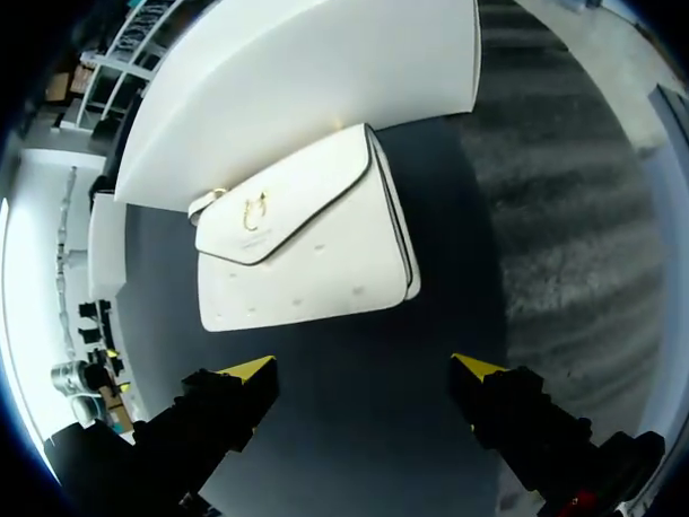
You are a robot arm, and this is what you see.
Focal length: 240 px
Q1. For this image, is the camera closer to the white block at <326, 70> or not, when compared with the small gold clasp at <254, 212>?
[1] Yes
[2] No
A1. [1]

Q2. nearer the camera? pixel <365, 278> or pixel <190, 177>
[1] pixel <190, 177>
[2] pixel <365, 278>
A2. [2]

Q3. For the log: distance between the small gold clasp at <254, 212> and pixel <365, 278>?
[1] 0.10 m
[2] 0.05 m
A3. [1]

Q4. Depth estimate for the white bag at <310, 234>, please.
[1] 0.15 m
[2] 0.27 m
[3] 0.49 m
[4] 0.87 m
A4. [1]

Q5. Work out whether pixel <191, 101> or pixel <336, 441> is the more distant one.
[1] pixel <336, 441>
[2] pixel <191, 101>
A5. [1]

Q6. Along the viewing direction, how far away is pixel <448, 318>?
[1] 0.04 m
[2] 0.17 m
[3] 0.02 m
[4] 0.08 m
A6. [2]

Q7. Looking at this photo, what's the depth of pixel <476, 353>?
[1] 0.08 m
[2] 0.04 m
[3] 0.02 m
[4] 0.16 m
A7. [4]

